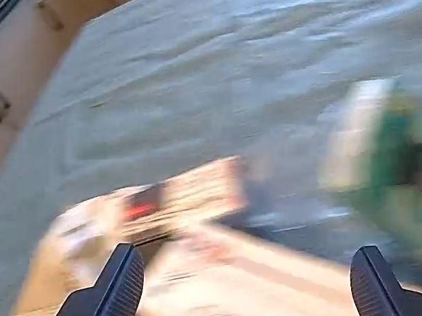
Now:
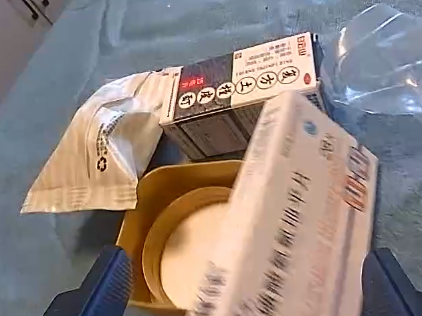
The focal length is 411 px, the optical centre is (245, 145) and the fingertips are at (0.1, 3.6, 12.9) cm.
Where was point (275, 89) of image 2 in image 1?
[207, 213]
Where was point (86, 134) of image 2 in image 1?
[53, 259]
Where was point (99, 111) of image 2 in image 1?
[61, 238]
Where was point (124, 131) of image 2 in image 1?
[86, 255]
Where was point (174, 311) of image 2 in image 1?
out of view
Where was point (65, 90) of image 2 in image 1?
[31, 214]
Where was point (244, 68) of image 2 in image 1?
[180, 194]
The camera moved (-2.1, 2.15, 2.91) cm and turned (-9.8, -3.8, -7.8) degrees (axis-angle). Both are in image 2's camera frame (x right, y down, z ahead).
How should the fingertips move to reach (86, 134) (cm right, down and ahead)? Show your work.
Match in image 1: (53, 259)
Lens distortion: too large to triangulate
Depth by eye: about 17.9 cm
Right of the camera: about -7.3 cm
Down from the camera: about -0.5 cm
Offset = (right, down, depth) - fingertips = (-7.3, -0.5, 17.9) - (0.1, 3.6, 12.9) = (-7.4, -4.1, 5.0) cm
Between the fingers? no
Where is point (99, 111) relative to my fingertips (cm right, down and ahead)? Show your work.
Match in image 1: (61, 238)
Lens distortion: too large to triangulate
Depth by eye: about 18.5 cm
Right of the camera: about -6.9 cm
Down from the camera: about -1.6 cm
Offset = (right, down, depth) - fingertips = (-6.9, -1.6, 18.5) - (0.1, 3.6, 12.9) = (-7.0, -5.2, 5.6) cm
Between the fingers? no
